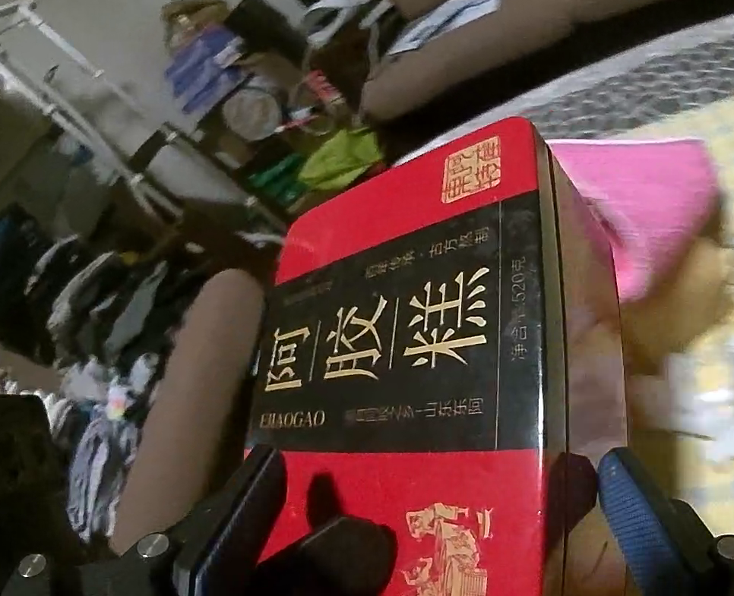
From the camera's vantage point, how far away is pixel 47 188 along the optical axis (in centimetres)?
126.1

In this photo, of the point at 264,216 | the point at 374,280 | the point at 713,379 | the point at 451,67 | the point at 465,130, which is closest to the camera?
the point at 374,280

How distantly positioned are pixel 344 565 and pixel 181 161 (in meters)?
1.753

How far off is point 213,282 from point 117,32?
148.1cm

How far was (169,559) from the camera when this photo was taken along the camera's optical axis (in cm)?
6.7

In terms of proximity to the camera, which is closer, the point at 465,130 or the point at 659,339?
the point at 659,339

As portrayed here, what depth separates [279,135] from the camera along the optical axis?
1.725 meters

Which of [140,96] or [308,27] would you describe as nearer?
[308,27]

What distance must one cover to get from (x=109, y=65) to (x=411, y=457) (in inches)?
84.35

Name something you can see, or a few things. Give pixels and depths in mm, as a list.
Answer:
- pink cloth (641, 202): 214 mm

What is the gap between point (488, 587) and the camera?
7.4 cm

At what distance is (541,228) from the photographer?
99mm

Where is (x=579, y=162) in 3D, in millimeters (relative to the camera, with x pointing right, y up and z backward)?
(121, 81, -245)

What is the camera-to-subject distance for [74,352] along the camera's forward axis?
975 mm

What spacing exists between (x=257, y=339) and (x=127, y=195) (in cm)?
59.2

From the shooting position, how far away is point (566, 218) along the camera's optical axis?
116 millimetres

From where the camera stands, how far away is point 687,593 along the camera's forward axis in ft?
0.162

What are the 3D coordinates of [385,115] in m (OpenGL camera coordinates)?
(0.039, 0.500, -1.215)
